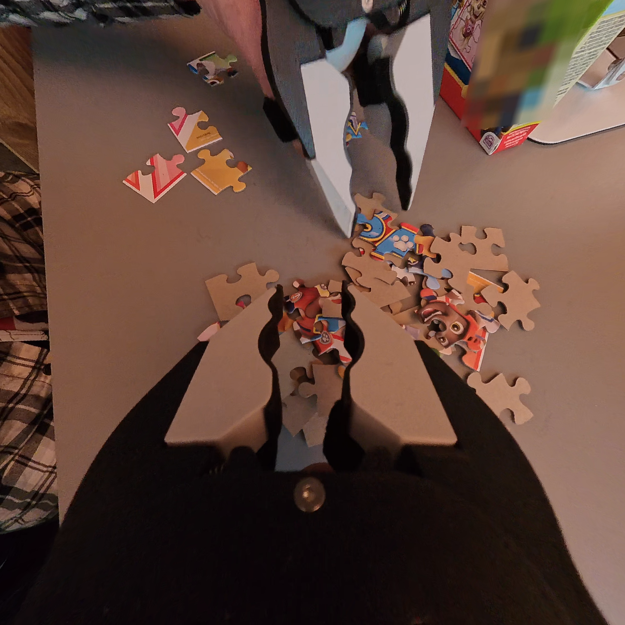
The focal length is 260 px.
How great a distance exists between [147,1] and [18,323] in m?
0.271

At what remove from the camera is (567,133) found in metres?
0.252

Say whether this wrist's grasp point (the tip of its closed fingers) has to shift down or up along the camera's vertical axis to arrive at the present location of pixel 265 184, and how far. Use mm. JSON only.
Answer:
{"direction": "up", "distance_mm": 93}

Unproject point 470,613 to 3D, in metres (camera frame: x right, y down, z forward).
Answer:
(0.022, 0.043, 0.037)

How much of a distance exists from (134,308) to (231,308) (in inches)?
2.61

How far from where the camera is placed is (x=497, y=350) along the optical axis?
18.8 centimetres

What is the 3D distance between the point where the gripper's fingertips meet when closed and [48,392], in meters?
0.268

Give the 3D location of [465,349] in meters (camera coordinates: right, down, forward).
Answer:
(0.108, 0.026, 0.186)

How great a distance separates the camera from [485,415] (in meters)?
0.068

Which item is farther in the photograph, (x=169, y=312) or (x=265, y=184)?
(x=265, y=184)

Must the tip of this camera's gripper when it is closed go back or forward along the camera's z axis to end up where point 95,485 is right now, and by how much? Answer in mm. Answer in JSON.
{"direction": "back", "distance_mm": 99}

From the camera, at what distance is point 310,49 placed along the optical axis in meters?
0.124

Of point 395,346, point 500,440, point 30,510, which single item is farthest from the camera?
point 30,510

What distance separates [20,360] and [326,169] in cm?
29.2

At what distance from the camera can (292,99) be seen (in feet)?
0.437

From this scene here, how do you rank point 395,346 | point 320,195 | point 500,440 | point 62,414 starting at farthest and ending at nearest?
point 320,195 → point 62,414 → point 395,346 → point 500,440

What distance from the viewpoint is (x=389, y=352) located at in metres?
0.088

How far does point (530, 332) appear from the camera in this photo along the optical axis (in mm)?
193

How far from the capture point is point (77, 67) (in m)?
0.247

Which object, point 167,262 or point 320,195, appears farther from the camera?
point 320,195

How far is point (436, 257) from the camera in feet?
0.673

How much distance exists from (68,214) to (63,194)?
20 millimetres

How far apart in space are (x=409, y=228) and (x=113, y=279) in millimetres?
226

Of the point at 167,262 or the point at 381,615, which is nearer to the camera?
the point at 381,615

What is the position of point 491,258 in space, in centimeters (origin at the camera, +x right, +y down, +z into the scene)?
(14.2, -4.3, 20.9)

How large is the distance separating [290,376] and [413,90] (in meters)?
0.186

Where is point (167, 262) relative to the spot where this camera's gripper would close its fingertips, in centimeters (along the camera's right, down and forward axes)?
(-10.8, -2.2, 4.2)
